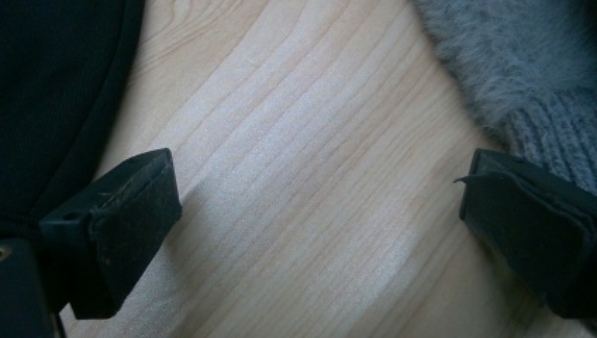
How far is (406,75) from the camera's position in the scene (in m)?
0.12

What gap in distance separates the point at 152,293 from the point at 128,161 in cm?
4.0

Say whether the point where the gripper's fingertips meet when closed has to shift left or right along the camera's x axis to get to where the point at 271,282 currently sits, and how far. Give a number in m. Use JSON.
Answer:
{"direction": "left", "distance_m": 0.018}

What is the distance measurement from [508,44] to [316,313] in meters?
0.11

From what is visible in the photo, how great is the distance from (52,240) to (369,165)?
86 mm

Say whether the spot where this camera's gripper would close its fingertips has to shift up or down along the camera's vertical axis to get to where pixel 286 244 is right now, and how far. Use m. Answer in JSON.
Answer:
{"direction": "down", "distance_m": 0.021}

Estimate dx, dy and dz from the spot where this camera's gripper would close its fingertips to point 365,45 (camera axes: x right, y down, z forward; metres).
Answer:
(0.018, -0.053, 0.013)

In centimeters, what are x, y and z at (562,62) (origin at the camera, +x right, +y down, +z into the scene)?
(8.5, -3.4, 9.8)

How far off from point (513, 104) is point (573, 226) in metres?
0.05

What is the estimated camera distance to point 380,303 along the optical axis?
8.8 centimetres

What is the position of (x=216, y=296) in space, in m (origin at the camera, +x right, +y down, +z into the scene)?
(-0.024, 0.037, 0.088)

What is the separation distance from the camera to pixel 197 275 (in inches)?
3.55

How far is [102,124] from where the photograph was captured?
0.10 meters

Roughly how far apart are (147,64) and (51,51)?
3.1 centimetres

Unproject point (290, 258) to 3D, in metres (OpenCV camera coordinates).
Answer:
(-0.002, 0.027, 0.093)

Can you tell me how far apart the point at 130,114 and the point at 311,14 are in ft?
0.28

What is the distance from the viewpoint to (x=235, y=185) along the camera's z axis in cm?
10.1

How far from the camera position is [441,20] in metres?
0.12

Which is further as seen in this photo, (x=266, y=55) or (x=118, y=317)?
(x=266, y=55)

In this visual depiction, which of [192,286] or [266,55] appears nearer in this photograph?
[192,286]

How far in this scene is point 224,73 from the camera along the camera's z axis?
0.391 feet

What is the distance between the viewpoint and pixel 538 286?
0.07m

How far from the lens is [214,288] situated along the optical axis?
89 mm

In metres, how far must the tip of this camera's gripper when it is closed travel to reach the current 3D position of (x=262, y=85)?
0.04
